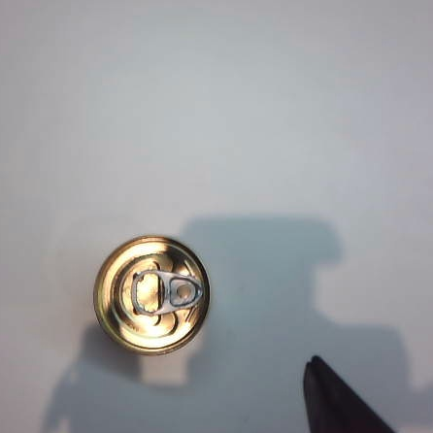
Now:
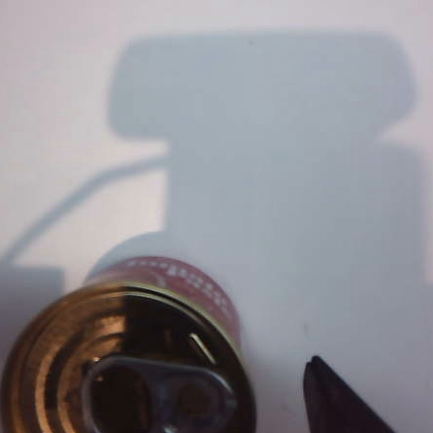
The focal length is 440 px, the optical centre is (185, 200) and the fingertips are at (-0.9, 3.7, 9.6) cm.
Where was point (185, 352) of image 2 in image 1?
[181, 270]
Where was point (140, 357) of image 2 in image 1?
[161, 271]
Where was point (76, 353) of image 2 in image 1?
[131, 268]
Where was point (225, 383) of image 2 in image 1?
[198, 283]
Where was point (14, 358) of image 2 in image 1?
[101, 270]
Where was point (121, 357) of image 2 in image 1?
[153, 271]
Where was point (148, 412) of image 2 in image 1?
[162, 297]
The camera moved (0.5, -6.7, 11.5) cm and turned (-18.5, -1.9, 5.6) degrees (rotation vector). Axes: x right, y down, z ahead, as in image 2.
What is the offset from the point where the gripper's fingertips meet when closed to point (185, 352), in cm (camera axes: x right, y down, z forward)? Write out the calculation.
Same point in image 1: (181, 270)
Lens distortion: small
Corrected for the turn = (181, 270) rotated by (18.5, 1.9, -5.6) degrees = (196, 126)
Shift in y = 126 - 352 = -226 px
Pixels from centre = 126 - 200 = -74 px
Depth = (focal length × move down - pixels from centre × move ahead) / shift = (440 × (-6.7) - (-74) × 11.5) / (-226) = (-2948 - (-851)) / (-226) = -2097 / (-226) = 9.3 cm
Right of the camera = (x - centre x) × depth / focal length = (185 - 185) × 9.3 / 440 = 0.0 cm
Down from the camera = (y - centre y) × depth / focal length = (352 - 200) × 9.3 / 440 = 3.2 cm
Offset = (right, down, depth) - fingertips = (0.0, 3.2, 9.3) - (-0.9, 3.7, 9.6) = (0.9, -0.5, -0.3) cm
If I closed now, would that point be between the fingertips? yes
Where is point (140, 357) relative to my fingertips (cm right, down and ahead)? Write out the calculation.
Same point in image 1: (161, 271)
Lens distortion: small
Corrected for the turn = (161, 271) rotated by (18.5, 1.9, -5.6) degrees = (176, 129)
Shift in y = 129 - 357 = -228 px
Pixels from centre = 129 - 200 = -71 px
Depth = (focal length × move down - pixels from centre × move ahead) / shift = (440 × (-6.7) - (-71) × 11.5) / (-228) = (-2948 - (-816.5)) / (-228) = -2131.5 / (-228) = 9.3 cm
Right of the camera = (x - centre x) × depth / focal length = (140 - 185) × 9.3 / 440 = -1.0 cm
Down from the camera = (y - centre y) × depth / focal length = (357 - 200) × 9.3 / 440 = 3.3 cm
Offset = (right, down, depth) - fingertips = (-1.0, 3.3, 9.3) - (-0.9, 3.7, 9.6) = (-0.1, -0.4, -0.3) cm
If I closed now, would that point be between the fingertips? yes
